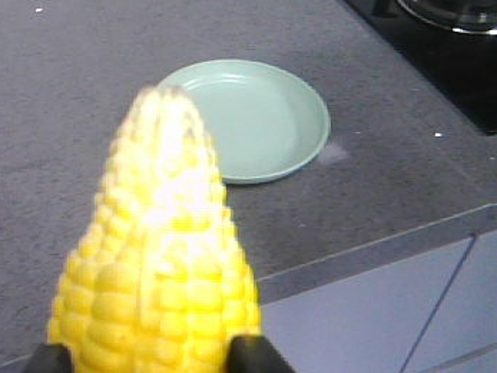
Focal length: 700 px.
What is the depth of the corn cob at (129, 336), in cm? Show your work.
True size ≈ 3.1 cm
Edges: (49, 336), (232, 336)
Size in pixels = 232 - 49 = 183 px
Depth = focal length * true size / size in pixels = 700 * 3.1 / 183 = 11.9 cm
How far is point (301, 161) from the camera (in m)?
0.723
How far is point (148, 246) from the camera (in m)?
0.117
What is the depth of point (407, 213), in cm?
70.3
